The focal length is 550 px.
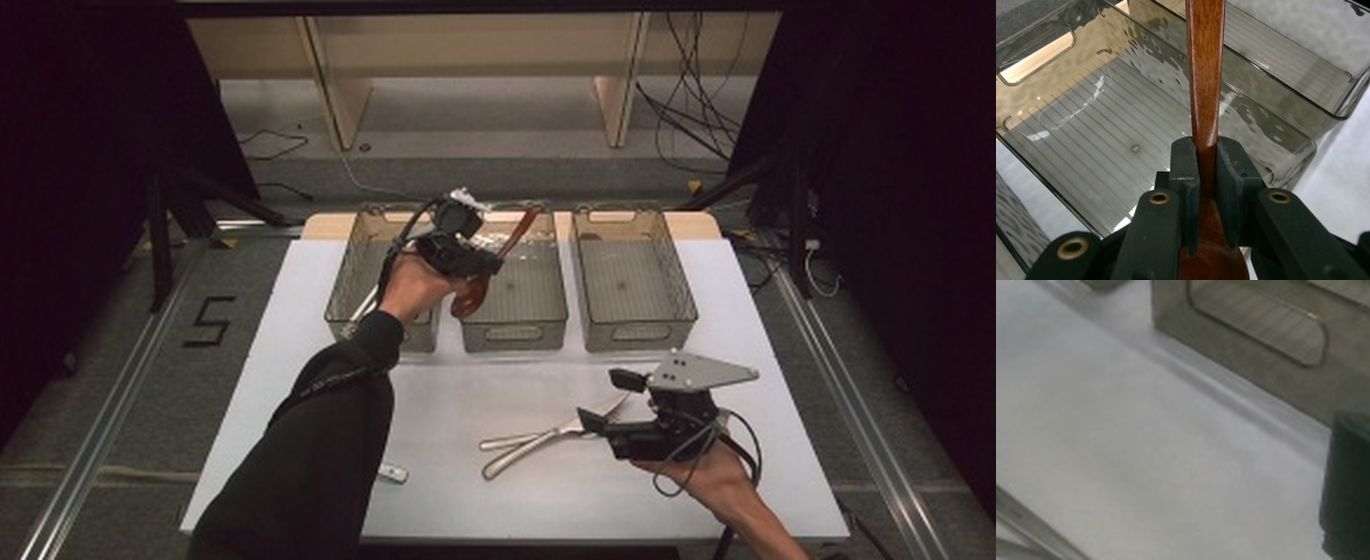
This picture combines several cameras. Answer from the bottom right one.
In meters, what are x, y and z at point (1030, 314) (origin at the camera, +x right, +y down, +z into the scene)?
(-0.103, -0.071, 0.359)

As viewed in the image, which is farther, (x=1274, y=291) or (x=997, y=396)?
(x=997, y=396)

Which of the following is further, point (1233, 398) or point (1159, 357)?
point (1159, 357)

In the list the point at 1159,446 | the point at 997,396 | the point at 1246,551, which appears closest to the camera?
the point at 1246,551

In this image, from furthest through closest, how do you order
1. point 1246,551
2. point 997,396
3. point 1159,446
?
1. point 997,396
2. point 1159,446
3. point 1246,551

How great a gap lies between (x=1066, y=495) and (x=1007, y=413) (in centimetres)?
6.7

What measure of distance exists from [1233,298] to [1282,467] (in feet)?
0.43

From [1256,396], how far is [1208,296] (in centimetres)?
6.0

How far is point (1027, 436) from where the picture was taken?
287mm

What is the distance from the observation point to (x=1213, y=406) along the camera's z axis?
0.30m

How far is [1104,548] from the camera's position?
0.24 m

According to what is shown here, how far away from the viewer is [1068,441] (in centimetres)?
28.6

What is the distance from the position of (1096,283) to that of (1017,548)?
200 mm

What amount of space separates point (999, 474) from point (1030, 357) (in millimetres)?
89

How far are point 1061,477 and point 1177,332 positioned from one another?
0.385 ft

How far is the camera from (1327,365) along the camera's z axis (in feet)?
0.88

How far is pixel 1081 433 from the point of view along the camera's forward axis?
289 mm

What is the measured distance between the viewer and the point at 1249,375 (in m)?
0.31

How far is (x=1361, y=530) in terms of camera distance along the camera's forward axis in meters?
0.10

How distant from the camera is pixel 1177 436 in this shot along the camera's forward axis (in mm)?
289

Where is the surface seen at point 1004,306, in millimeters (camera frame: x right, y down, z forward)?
(-122, -78, 364)

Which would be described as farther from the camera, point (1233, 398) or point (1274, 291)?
point (1233, 398)

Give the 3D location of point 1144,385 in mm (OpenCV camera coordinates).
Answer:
(-23, -19, 314)
